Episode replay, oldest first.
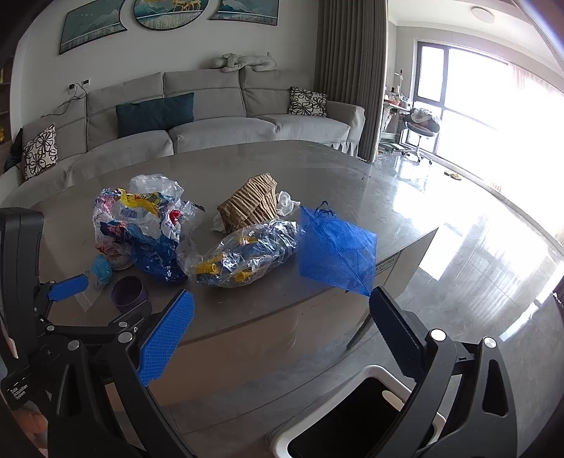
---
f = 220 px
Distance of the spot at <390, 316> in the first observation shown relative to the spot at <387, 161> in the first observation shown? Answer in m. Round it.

2.7

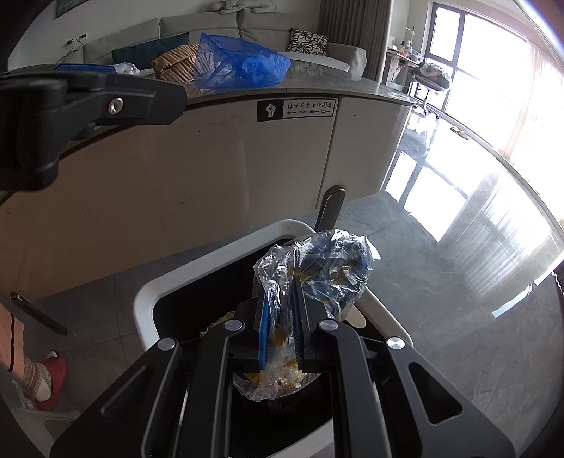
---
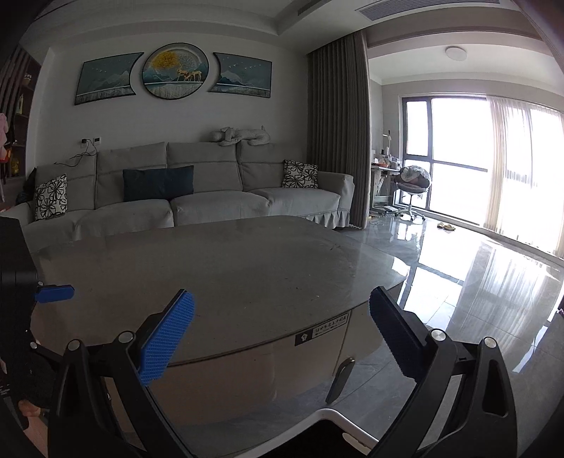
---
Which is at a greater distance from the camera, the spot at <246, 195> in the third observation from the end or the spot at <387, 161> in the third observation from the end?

spot at <387, 161> in the third observation from the end

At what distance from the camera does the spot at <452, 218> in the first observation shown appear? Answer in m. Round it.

1.3

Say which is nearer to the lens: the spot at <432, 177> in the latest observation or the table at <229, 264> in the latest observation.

table at <229, 264> in the latest observation

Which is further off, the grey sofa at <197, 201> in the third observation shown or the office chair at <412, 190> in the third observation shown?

office chair

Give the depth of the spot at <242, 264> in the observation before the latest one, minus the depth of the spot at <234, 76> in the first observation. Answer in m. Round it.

-1.4

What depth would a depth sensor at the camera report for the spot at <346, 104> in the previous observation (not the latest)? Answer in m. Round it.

0.3

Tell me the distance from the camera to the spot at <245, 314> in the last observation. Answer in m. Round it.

0.3

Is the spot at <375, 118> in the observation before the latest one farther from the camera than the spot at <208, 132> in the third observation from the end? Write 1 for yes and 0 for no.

0

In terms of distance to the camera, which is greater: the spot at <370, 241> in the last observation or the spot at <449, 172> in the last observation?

spot at <449, 172> in the last observation

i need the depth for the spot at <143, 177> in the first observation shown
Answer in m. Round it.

0.3

